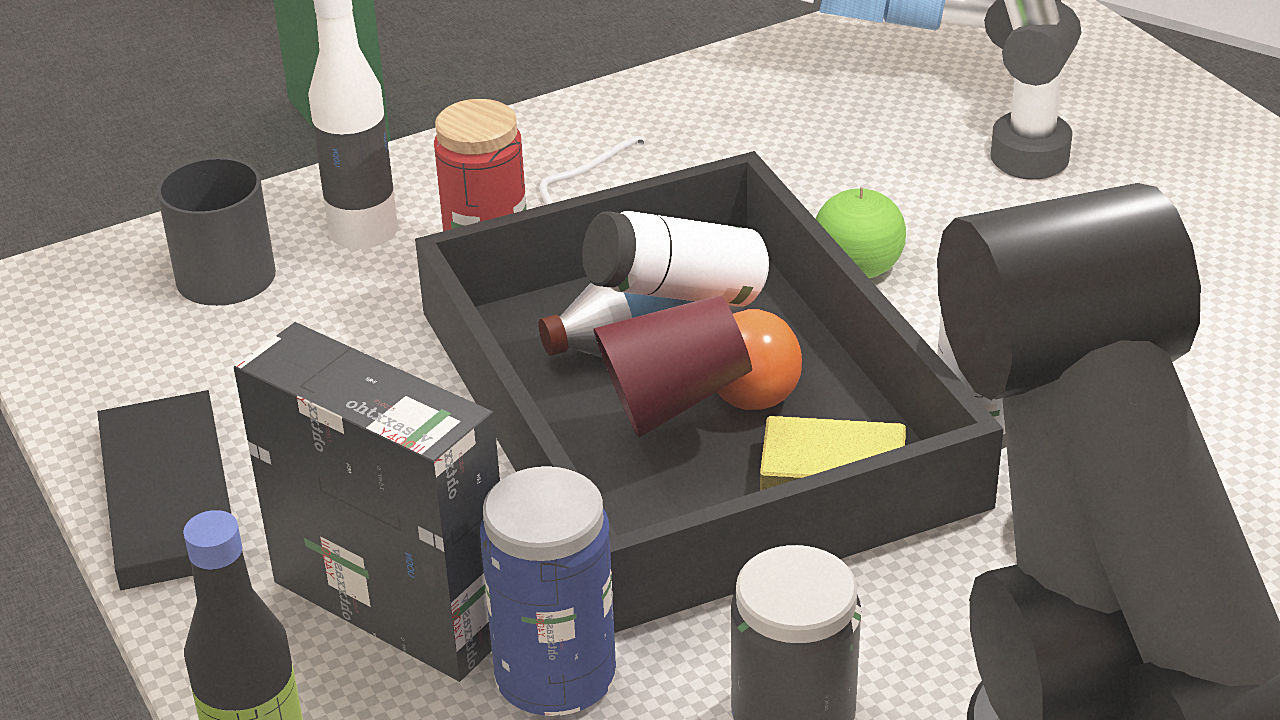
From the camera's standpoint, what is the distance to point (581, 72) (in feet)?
11.475

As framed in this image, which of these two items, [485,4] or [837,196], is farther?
[485,4]

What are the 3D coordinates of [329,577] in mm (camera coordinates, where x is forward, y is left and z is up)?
(1388, 210, -147)

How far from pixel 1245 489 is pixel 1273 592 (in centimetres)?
10.6

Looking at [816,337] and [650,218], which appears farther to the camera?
[816,337]

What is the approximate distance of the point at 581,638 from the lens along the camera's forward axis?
4.235ft

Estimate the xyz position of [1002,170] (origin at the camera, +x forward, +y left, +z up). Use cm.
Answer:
(181.9, -32.1, 16.8)

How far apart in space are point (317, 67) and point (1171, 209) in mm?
790

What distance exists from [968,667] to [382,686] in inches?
15.27

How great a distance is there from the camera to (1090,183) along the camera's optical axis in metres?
1.807

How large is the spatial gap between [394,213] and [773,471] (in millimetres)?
472

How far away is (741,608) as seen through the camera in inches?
49.33

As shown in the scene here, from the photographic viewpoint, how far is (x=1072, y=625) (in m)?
1.170

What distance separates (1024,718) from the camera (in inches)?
47.21

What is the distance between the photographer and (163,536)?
4.754ft

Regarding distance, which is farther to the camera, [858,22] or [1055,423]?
[858,22]

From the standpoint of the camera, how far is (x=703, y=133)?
1.889 metres
